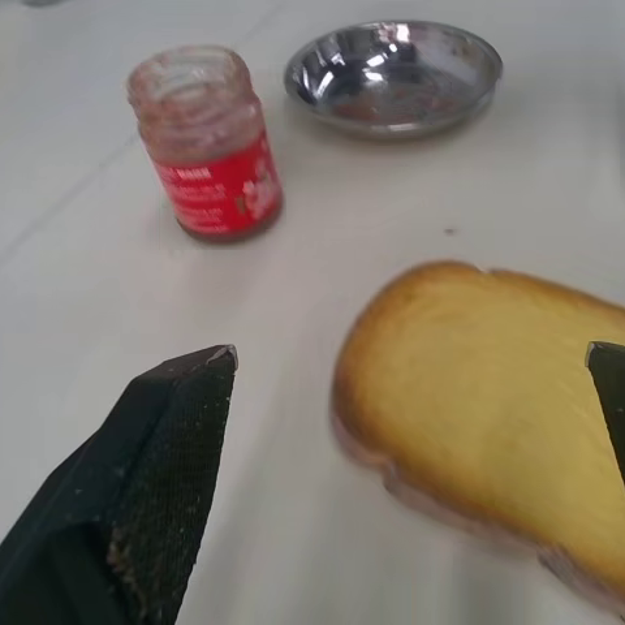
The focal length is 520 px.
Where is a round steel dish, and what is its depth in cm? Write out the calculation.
Pixel: (376, 78)
Edges: (284, 80), (498, 80)
Size in pixels = 498 - 284 = 214 px
Physical size ≈ 13.6 cm
Distance = focal length * physical size / size in pixels = 520 * 13.6 / 214 = 33.0 cm
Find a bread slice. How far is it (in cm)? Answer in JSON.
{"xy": [464, 383], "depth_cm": 18.1}
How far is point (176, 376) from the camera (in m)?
0.08
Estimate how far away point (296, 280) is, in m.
0.25
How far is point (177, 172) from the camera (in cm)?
23.0
